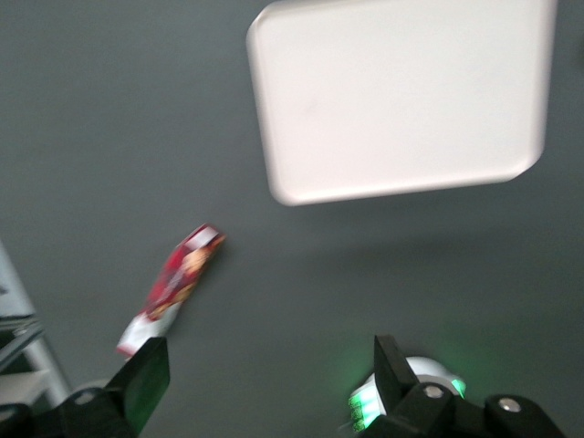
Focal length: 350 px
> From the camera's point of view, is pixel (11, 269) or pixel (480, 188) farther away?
pixel (11, 269)
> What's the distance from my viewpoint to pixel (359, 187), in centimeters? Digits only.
52.6
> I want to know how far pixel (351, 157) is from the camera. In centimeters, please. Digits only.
51.1
